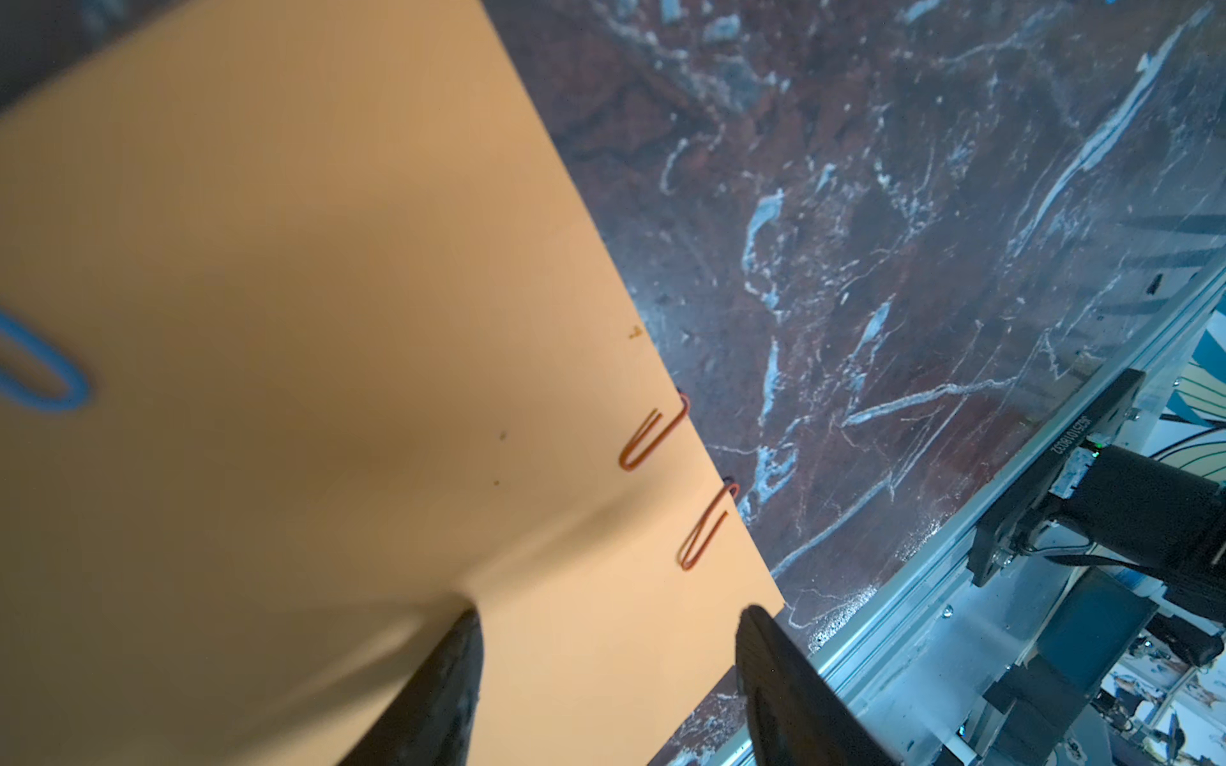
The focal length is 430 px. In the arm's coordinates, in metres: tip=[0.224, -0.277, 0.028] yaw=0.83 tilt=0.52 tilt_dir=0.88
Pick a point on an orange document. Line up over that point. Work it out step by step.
Orange document: pixel (304, 251)
Going straight down, the gripper lands at: (582, 573)
Error right in the image ≈ -0.038 m
Error up in the image ≈ 0.077 m
Image right, in the arm's axes = (cos(yaw), sin(yaw)) = (cos(0.83), sin(0.83)) = (0.675, 0.738)
Image up, in the arm's axes = (-sin(yaw), cos(yaw)) = (-0.738, 0.675)
Move = error right * image right + error up * image up = -0.038 * (0.675, 0.738) + 0.077 * (-0.738, 0.675) = (-0.082, 0.024) m
Goal = tip + move = (0.224, -0.277) + (-0.082, 0.024) = (0.142, -0.253) m
Length of the move = sqrt((-0.082)^2 + 0.024^2) = 0.085 m
Lined up before moving (within 0.02 m)? 0.085 >= 0.02, so no
